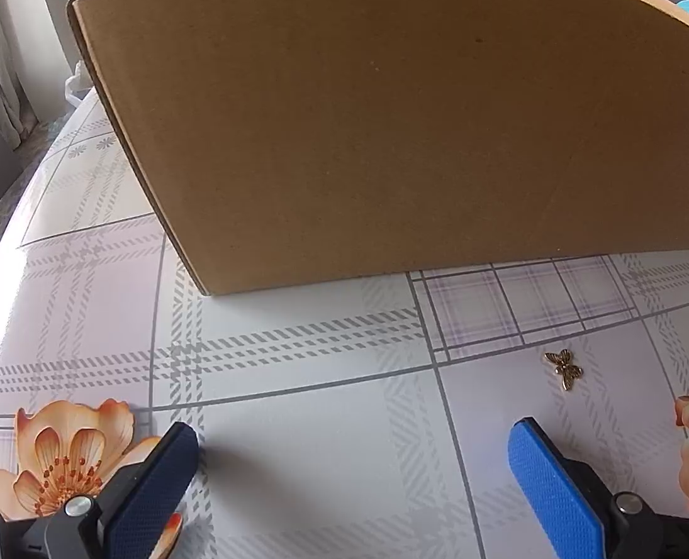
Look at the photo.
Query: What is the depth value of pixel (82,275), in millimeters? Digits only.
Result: 151
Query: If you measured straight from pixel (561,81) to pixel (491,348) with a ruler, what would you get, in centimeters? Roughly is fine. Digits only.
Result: 9
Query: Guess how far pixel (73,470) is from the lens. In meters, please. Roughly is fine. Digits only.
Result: 0.10
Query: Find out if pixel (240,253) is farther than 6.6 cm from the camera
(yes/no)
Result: Yes.
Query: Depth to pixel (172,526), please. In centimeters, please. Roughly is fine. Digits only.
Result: 9
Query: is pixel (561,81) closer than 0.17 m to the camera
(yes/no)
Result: Yes.
